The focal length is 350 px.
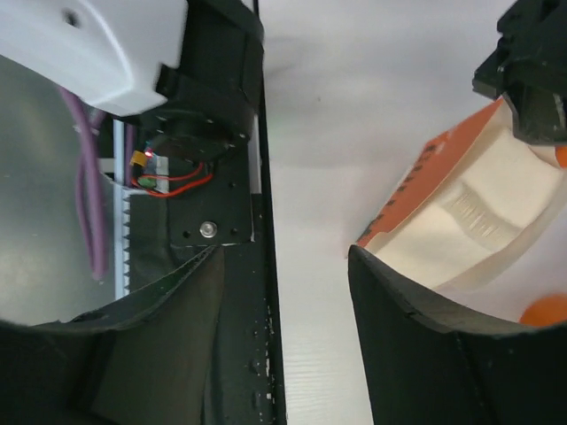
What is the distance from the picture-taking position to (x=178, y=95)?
0.528 feet

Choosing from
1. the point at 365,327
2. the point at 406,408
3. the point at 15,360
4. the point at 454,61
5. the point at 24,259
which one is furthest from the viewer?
the point at 454,61

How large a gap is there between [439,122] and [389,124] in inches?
1.88

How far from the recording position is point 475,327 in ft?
0.210

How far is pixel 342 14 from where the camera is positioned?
1.069 ft

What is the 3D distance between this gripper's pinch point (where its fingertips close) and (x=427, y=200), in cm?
10.7

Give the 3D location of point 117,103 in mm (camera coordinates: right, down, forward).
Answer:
(-83, -54, 167)

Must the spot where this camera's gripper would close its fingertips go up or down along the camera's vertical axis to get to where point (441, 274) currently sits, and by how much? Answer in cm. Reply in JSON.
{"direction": "down", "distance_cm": 2.0}

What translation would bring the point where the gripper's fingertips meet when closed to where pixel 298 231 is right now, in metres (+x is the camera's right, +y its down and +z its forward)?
(0.011, -0.002, 0.160)

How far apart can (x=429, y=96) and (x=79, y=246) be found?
1.132 ft

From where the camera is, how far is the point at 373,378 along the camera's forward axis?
105mm

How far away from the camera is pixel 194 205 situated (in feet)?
0.990

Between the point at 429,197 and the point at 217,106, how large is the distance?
13.3 centimetres

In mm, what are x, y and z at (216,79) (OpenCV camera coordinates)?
(-36, -69, 175)

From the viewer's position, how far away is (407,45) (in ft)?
1.067

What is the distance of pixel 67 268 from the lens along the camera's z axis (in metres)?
0.300

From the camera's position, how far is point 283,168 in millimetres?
313

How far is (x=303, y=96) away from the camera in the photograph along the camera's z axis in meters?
0.319

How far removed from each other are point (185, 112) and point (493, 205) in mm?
177

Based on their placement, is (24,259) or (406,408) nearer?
(406,408)

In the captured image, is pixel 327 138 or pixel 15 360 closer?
pixel 15 360

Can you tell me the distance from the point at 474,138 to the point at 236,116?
0.135 m

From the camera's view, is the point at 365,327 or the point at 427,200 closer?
the point at 365,327

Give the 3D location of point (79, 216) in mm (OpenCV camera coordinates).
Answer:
(-184, 2, 304)

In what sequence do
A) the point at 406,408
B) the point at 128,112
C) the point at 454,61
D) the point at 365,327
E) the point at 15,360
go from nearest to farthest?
1. the point at 15,360
2. the point at 406,408
3. the point at 365,327
4. the point at 128,112
5. the point at 454,61

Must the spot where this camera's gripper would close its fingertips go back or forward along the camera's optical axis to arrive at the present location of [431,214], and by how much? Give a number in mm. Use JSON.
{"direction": "forward", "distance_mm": 58}

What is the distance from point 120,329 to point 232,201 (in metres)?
0.242
